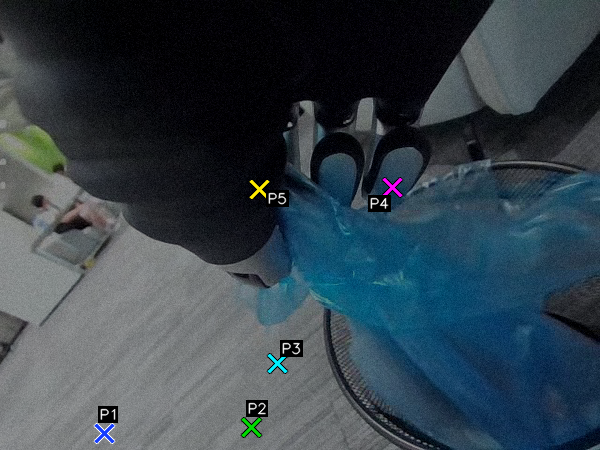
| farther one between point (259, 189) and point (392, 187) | Point (392, 187) |
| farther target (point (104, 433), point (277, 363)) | Point (104, 433) |
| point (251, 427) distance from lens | 592 mm |
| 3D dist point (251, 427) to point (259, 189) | 674 mm |
